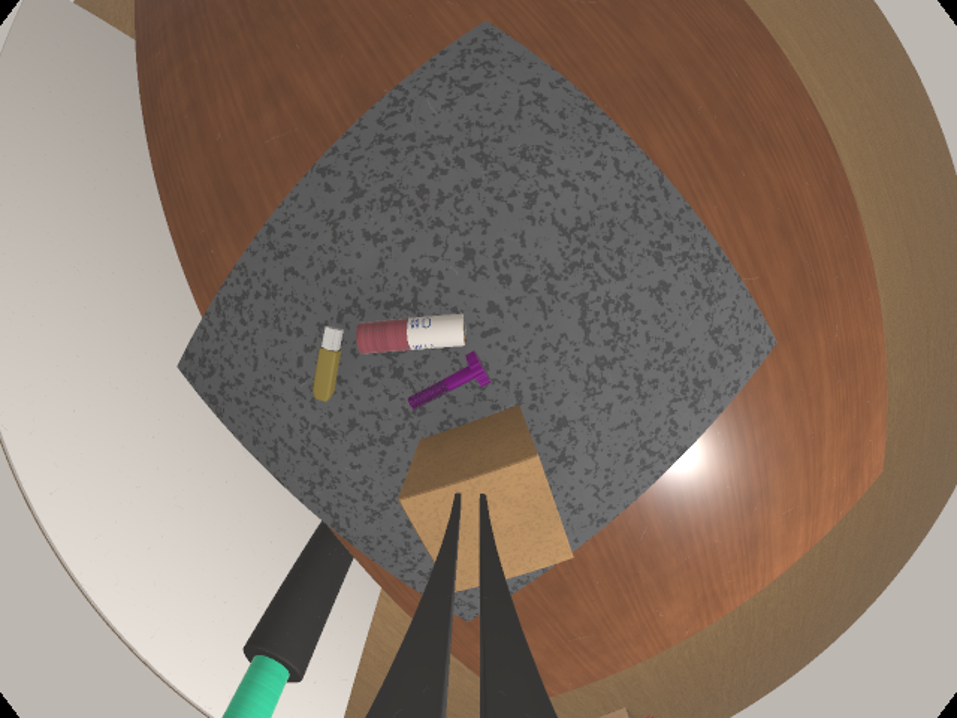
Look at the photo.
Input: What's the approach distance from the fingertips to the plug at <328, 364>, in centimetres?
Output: around 12.4 centimetres
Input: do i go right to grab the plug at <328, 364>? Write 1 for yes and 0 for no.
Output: 0
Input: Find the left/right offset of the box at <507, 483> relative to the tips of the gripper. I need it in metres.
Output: right 0.018 metres
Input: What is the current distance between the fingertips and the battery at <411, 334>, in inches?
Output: around 5.1 inches
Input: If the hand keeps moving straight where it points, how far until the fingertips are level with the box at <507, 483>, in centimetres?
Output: around 5.4 centimetres
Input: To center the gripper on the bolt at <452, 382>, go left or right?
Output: left
